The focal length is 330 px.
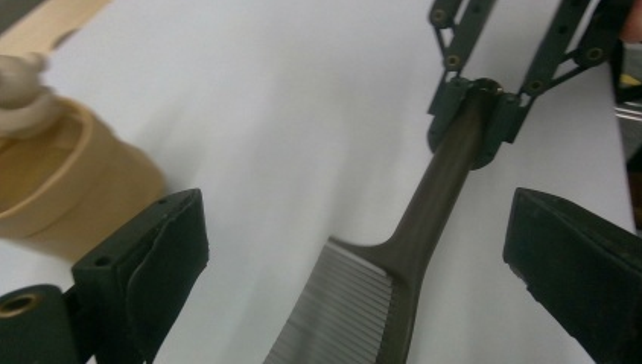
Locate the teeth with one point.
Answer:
(333, 311)

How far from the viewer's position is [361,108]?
0.274 metres

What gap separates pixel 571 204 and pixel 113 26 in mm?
401

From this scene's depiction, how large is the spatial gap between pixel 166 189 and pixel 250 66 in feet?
0.445

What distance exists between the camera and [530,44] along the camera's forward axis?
0.315 meters

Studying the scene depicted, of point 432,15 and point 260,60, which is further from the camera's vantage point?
point 260,60

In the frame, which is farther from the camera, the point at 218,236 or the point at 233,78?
the point at 233,78

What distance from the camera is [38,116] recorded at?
17.0cm

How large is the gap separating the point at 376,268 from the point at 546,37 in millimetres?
126

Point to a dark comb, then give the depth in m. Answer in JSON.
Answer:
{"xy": [413, 250], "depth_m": 0.138}

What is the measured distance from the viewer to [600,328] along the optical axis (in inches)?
2.55

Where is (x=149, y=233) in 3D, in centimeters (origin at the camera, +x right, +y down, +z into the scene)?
(-3.6, 1.1, 6.8)

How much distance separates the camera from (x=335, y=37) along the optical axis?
1.050ft

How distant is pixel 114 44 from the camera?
31.5cm

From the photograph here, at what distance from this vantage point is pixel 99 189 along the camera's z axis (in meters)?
0.174

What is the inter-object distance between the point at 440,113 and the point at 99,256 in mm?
160

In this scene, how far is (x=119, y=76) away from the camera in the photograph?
29.3cm

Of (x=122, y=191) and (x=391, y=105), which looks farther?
(x=391, y=105)

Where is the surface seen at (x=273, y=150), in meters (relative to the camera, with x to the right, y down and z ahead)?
(-0.037, -0.025, 0.254)
